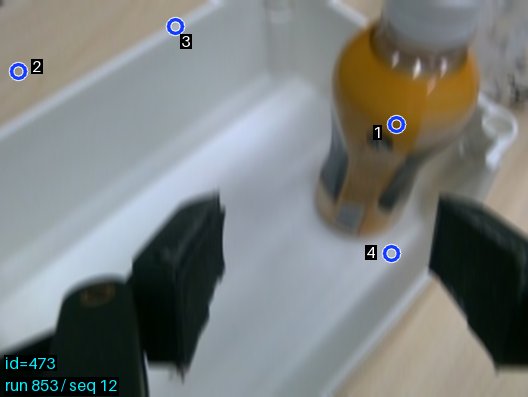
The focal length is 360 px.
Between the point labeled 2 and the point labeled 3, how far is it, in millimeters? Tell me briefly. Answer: approx 193 mm
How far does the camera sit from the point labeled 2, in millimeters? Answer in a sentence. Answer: That's 331 mm.
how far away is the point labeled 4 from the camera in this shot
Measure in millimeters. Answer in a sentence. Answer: That's 235 mm.
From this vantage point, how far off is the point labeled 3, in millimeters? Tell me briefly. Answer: Looks like 222 mm.
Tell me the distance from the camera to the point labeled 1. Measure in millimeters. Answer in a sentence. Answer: I'd say 133 mm.
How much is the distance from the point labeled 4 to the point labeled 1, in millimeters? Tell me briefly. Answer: ~126 mm
